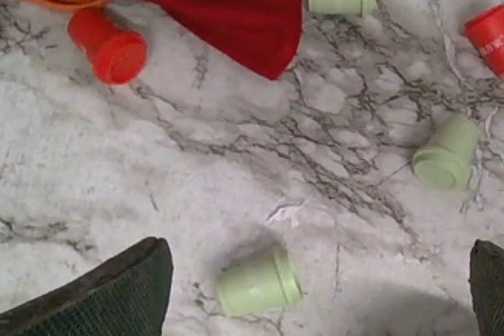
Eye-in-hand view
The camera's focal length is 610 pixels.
**Approach-axis distance from fingertips to the green capsule seen at 258,282, please. Answer in cm. Format: JSON**
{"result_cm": 8.3}

**The green capsule seen at 258,282 is to the right of the end effector, true? Format: JSON**
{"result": false}

**Side offset from my fingertips to the red capsule seen at 109,50, in cm? Format: JSON Positive means right.**
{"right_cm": -11.7}

**After going 10 cm forward, am I still short of the red capsule seen at 109,50? Format: JSON**
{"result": true}

